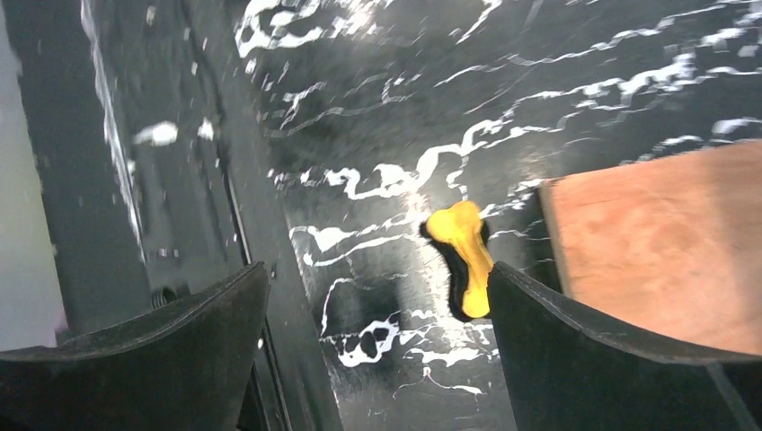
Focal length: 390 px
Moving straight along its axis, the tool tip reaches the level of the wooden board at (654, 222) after 0.09 metres.
